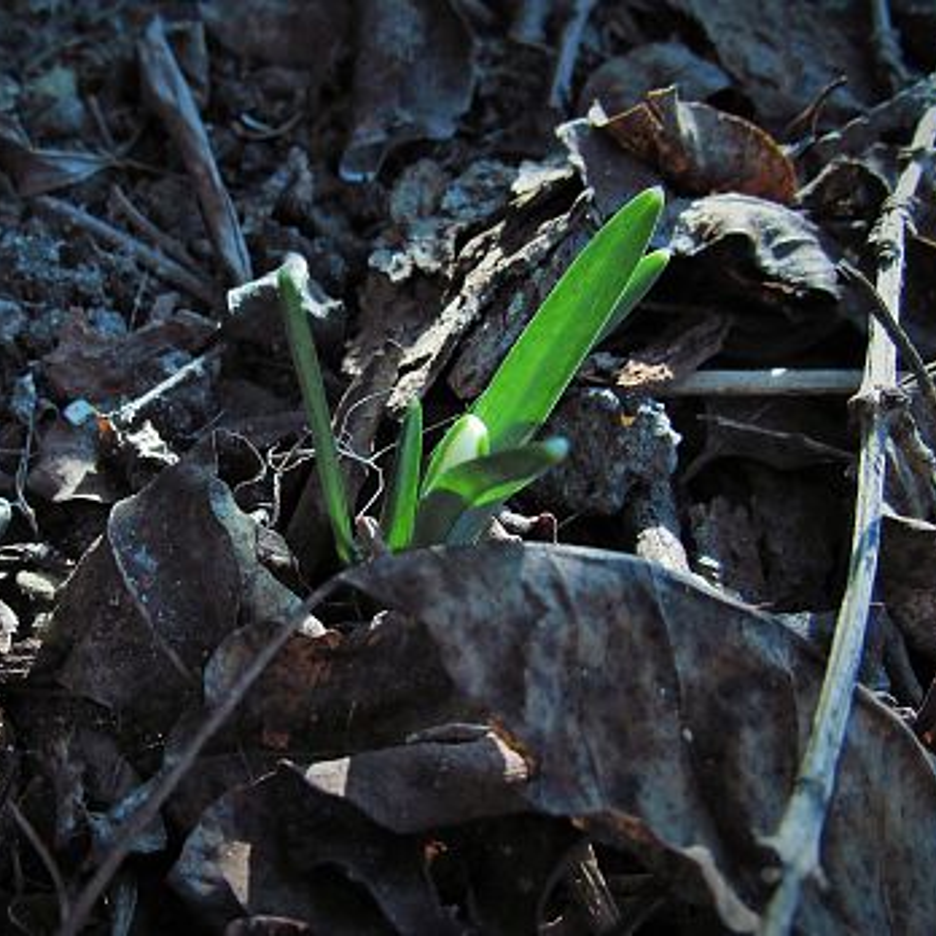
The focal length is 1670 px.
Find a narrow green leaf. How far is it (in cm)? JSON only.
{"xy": [316, 407], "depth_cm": 26.0}
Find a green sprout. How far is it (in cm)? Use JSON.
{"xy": [501, 404], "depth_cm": 26.8}
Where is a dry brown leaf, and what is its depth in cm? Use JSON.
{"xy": [706, 149], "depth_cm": 32.5}
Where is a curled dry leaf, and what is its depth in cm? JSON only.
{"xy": [160, 598], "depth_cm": 27.2}
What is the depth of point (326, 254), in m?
0.345
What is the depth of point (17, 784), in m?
0.270
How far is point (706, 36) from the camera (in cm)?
37.2
